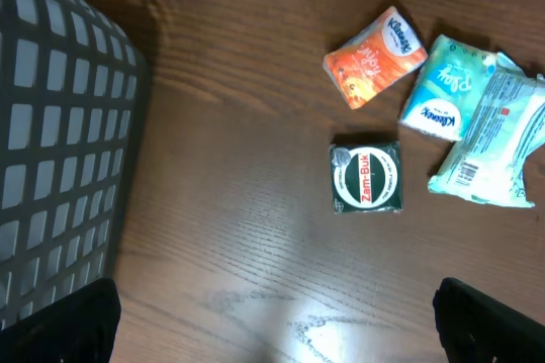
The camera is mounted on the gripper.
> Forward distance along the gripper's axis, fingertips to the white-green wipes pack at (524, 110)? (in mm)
about 182 millimetres
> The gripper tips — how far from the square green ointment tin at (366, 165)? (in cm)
about 22.0 centimetres
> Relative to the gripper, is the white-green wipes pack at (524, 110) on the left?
no
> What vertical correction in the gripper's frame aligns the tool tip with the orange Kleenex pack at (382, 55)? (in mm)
47 millimetres up
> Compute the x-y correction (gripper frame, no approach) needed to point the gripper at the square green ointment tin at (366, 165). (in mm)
83 millimetres right, 44 millimetres down
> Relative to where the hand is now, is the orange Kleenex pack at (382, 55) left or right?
right
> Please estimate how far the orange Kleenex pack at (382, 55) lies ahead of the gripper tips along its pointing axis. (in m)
about 0.216 metres
